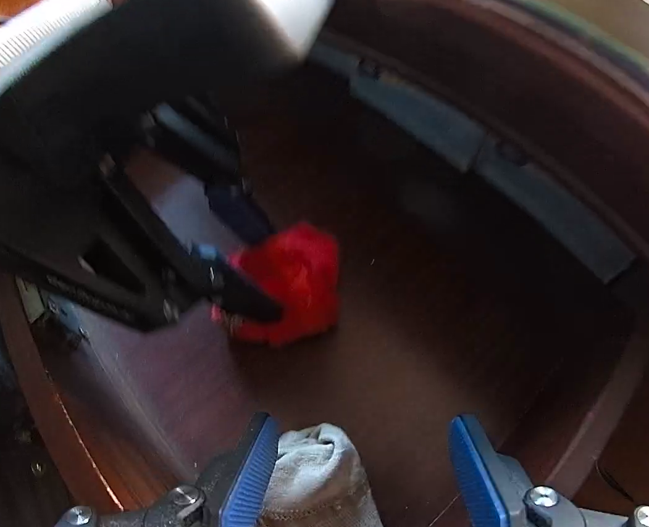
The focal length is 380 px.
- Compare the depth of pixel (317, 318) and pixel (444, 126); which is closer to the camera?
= pixel (317, 318)
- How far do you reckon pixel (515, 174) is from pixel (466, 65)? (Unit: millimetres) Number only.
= 120
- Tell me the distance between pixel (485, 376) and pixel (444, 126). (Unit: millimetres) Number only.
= 191
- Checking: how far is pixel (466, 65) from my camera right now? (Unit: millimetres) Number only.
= 152
